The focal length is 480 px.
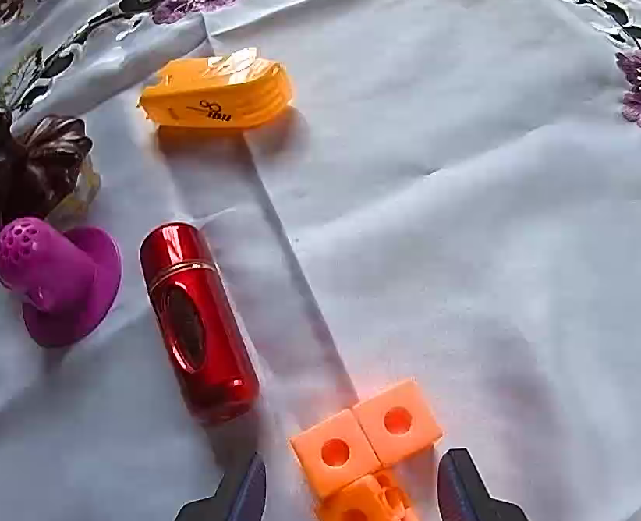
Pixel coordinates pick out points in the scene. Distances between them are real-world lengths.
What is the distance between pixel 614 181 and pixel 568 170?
0.070ft

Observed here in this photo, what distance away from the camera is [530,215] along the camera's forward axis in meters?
0.169

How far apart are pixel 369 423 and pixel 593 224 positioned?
0.116 m

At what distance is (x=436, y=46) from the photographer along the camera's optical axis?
0.717 ft

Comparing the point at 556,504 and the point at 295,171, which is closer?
the point at 556,504

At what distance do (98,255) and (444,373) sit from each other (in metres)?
0.151

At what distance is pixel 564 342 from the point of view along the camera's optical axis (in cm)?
14.4

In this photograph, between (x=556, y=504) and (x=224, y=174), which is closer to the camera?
(x=556, y=504)

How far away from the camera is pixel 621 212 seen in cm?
16.4

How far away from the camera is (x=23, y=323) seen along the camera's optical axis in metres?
0.189

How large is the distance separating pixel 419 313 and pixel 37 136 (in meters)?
0.187

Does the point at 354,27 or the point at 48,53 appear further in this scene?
the point at 48,53

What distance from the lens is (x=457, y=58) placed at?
21.3 centimetres

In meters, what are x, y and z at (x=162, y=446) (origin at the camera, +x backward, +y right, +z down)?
(-0.153, -0.057, 0.063)

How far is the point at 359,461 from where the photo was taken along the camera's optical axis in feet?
0.397

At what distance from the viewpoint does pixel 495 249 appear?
16.4 centimetres

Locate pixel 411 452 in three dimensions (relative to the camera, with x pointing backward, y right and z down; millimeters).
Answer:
(-120, 24, 52)

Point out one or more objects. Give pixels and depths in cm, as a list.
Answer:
- glossy red cylinder (200, 326): 14.6 cm
- knob (30, 162): 18.4 cm
- purple perforated cone (54, 275): 16.7 cm
- orange ribbed case (219, 93): 19.5 cm
